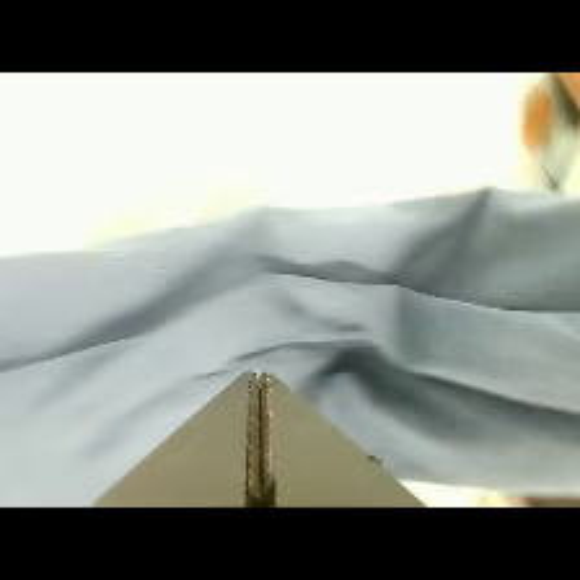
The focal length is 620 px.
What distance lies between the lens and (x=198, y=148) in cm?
26.4

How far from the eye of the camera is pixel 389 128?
0.336 metres

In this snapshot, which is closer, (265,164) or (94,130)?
(94,130)

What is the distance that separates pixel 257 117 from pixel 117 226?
0.267 feet

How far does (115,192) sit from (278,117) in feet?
0.285

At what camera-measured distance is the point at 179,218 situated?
269mm

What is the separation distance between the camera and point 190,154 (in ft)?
0.861

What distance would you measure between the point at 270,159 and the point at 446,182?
0.458 ft

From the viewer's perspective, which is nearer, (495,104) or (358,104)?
(358,104)

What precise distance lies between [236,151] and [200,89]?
0.106 feet

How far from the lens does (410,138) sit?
0.349 m

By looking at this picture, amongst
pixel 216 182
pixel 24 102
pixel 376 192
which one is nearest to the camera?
pixel 24 102

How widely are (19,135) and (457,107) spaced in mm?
255

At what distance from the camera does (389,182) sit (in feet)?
1.139

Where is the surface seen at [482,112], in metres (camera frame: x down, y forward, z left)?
(-0.116, 0.385, -0.132)

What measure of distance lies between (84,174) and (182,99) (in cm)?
5.1

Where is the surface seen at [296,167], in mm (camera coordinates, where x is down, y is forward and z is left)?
(-65, 302, -13)

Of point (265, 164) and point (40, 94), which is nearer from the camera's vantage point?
point (40, 94)

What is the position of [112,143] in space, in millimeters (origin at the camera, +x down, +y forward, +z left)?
(-60, 240, 61)

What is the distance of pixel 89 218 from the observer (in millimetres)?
246

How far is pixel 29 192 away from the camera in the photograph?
0.228m

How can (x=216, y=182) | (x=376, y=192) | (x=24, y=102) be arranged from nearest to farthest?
1. (x=24, y=102)
2. (x=216, y=182)
3. (x=376, y=192)

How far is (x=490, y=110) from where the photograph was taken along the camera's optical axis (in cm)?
39.0
